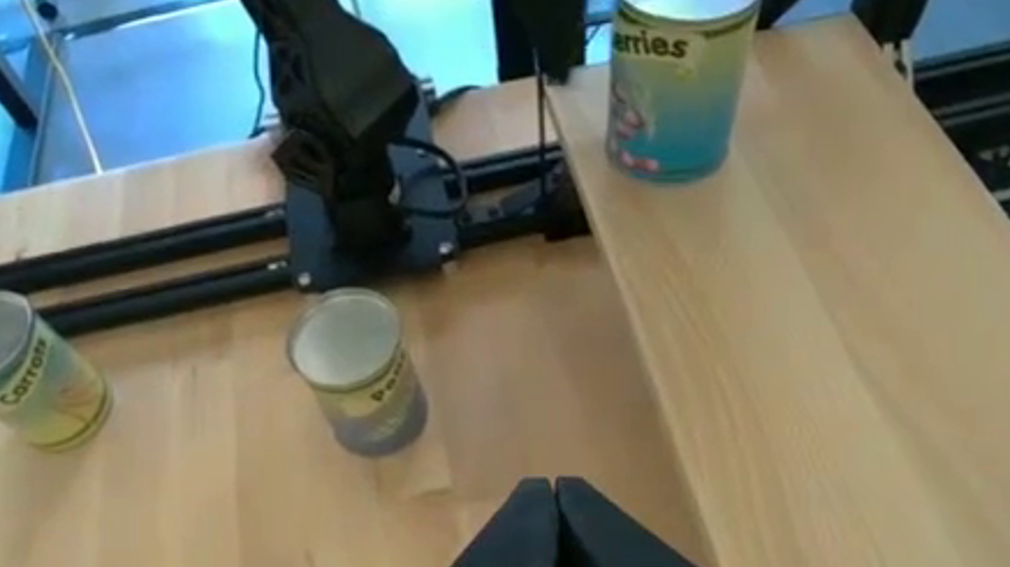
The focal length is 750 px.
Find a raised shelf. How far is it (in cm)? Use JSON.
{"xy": [844, 352], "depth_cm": 33.9}
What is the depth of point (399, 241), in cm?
56.4
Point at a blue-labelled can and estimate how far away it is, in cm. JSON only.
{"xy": [682, 72], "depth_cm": 34.9}
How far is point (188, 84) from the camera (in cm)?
205.7
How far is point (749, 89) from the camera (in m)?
0.436
